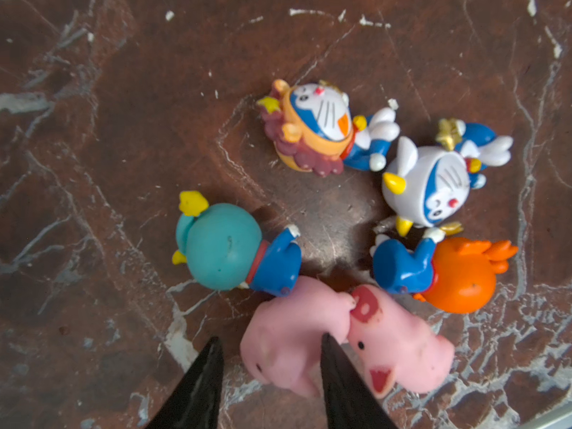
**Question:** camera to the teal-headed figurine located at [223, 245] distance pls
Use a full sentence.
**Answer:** The teal-headed figurine located at [223, 245] has a depth from the camera of 8.0 cm.

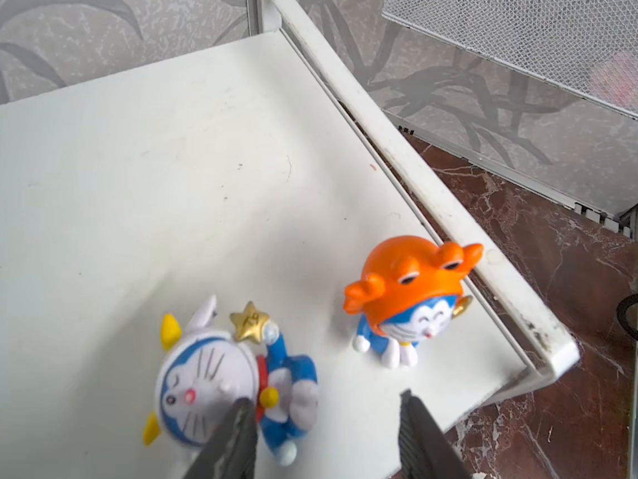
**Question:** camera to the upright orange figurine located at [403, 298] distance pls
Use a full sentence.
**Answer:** The upright orange figurine located at [403, 298] has a depth from the camera of 9.9 cm.

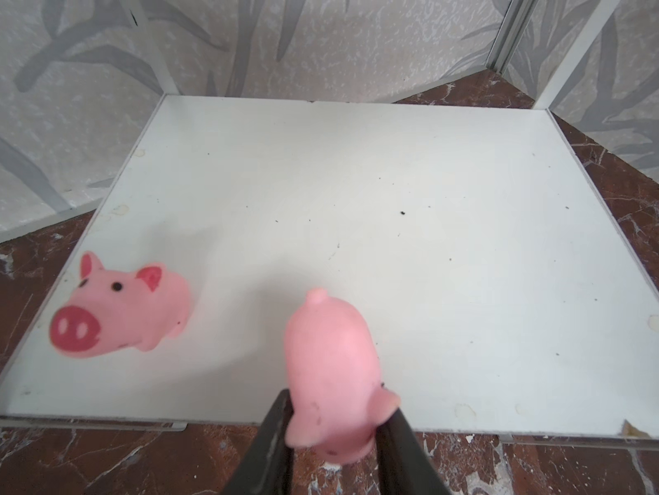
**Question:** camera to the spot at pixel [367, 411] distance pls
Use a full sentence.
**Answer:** The spot at pixel [367, 411] has a depth from the camera of 8.4 cm.

